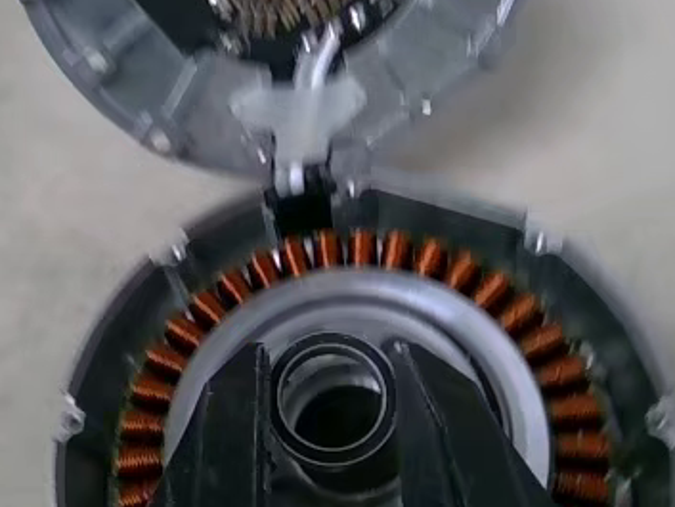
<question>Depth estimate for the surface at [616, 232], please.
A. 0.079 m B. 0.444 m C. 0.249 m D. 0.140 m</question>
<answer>D</answer>
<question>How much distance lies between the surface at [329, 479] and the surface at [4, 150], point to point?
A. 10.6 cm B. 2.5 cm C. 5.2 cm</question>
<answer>A</answer>
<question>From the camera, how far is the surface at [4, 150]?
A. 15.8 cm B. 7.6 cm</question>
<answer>A</answer>
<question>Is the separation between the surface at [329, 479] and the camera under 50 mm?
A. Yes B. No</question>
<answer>B</answer>
